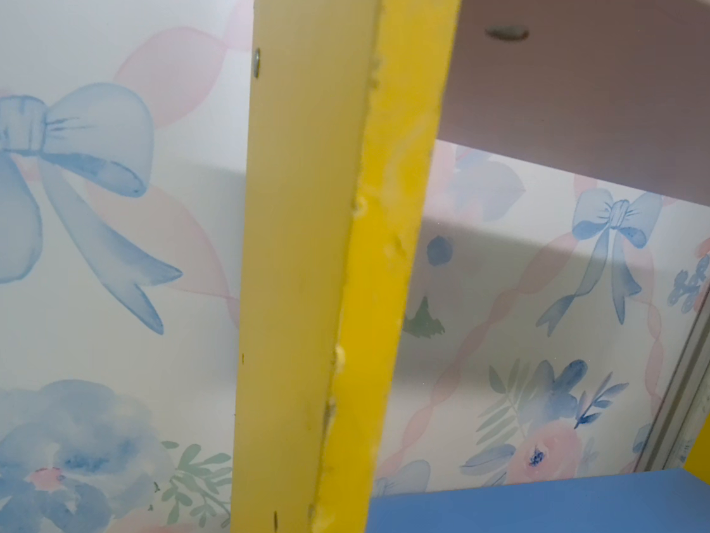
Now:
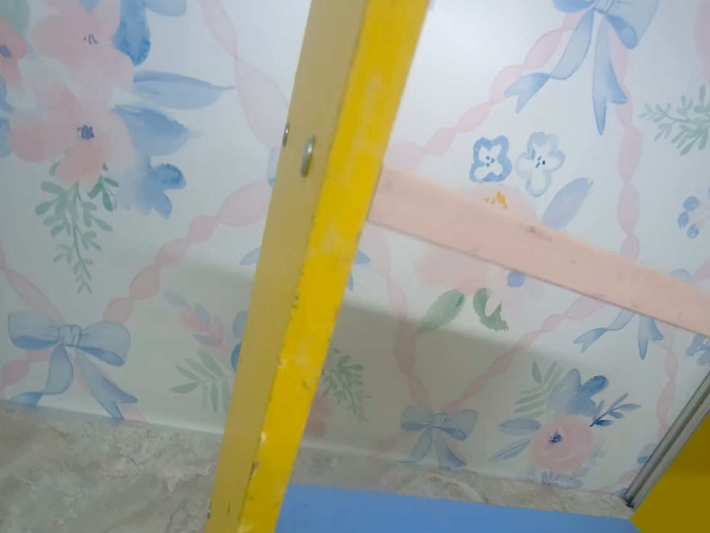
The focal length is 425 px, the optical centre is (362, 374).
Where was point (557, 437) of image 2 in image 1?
[538, 456]
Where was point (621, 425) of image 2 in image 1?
[609, 415]
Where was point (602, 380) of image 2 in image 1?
[580, 365]
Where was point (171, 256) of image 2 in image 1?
out of view
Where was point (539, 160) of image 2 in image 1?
hidden
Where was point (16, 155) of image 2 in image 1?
out of view
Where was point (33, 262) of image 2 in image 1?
out of view
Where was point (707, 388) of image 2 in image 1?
[698, 340]
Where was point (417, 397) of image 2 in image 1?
hidden
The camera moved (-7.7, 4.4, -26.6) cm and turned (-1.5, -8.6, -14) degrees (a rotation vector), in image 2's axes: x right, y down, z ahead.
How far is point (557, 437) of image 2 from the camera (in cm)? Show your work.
In image 1: (538, 456)
Lens distortion: small
Corrected for the turn = (538, 456) rotated by (1.5, 8.6, 14) degrees = (590, 501)
Disparity in y = 501 - 437 = 64 px
Pixels from centre = 501 - 374 = 127 px
Depth = (focal length * move down - pixels from centre * move ahead) / disparity = (425 * 4.4 - 127 * (-26.6)) / 64 = (1870 - (-3378.2)) / 64 = 5248.2 / 64 = 82.0 cm
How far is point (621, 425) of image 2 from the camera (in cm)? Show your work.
In image 1: (609, 415)
Lens distortion: small
Corrected for the turn = (609, 415) rotated by (1.5, 8.6, 14) degrees = (683, 480)
Disparity in x = 683 - 621 = 62 px
Pixels from centre = 683 - 362 = 321 px
Depth = (focal length * move right - pixels from centre * move ahead) / disparity = (425 * (-7.7) - 321 * (-26.6)) / 62 = (-3272.5 - (-8538.6)) / 62 = 5266.1 / 62 = 84.9 cm
